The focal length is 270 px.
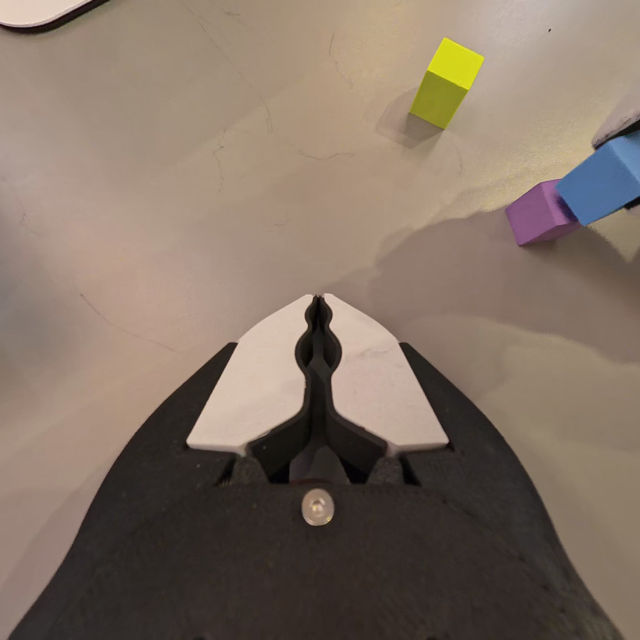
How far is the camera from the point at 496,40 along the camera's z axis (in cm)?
18.3

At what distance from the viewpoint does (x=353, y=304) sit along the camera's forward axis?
0.147m

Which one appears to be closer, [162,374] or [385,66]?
[162,374]

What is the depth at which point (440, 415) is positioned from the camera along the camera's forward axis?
0.229ft

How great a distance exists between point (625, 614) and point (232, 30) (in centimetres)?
38.7

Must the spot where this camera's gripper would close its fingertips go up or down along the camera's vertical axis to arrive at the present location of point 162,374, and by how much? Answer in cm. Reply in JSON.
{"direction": "down", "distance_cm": 3.8}

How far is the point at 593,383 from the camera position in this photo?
0.148 metres

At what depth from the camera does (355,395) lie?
0.075m

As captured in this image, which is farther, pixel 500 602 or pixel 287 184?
pixel 287 184

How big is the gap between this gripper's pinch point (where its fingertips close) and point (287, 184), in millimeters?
73

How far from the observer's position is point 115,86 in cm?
15.9

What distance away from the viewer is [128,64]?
0.162 meters

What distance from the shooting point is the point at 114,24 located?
16.6 centimetres

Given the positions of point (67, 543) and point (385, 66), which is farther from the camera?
point (385, 66)

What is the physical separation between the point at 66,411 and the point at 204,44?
0.740 feet

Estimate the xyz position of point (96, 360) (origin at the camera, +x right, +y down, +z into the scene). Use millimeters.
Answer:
(-111, 20, 134)

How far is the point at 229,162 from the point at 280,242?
0.188 ft

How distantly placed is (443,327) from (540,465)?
0.281 ft

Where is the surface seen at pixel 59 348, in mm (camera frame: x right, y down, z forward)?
(-130, 14, 134)

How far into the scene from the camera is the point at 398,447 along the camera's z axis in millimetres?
63

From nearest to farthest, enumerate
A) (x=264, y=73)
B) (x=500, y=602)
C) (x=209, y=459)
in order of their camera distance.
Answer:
(x=500, y=602) → (x=209, y=459) → (x=264, y=73)

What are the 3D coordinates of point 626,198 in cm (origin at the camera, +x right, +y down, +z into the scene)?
(12.5, -5.0, 11.0)

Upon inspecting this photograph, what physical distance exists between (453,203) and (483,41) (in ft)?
0.408

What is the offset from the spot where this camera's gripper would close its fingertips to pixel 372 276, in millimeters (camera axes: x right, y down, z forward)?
(30, -14, 8)

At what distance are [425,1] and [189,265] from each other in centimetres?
24.1

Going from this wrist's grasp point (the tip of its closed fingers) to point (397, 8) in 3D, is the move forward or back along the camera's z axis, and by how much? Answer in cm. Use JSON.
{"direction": "forward", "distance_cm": 4.0}

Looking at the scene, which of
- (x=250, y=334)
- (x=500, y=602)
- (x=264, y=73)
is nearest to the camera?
(x=500, y=602)
